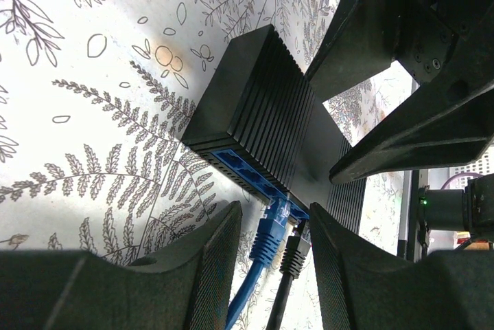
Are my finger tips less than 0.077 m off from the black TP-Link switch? Yes.
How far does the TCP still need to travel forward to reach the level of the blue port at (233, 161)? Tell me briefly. Looks like 0.007 m.
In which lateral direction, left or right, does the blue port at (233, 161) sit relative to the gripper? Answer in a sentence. It's left for the blue port at (233, 161).
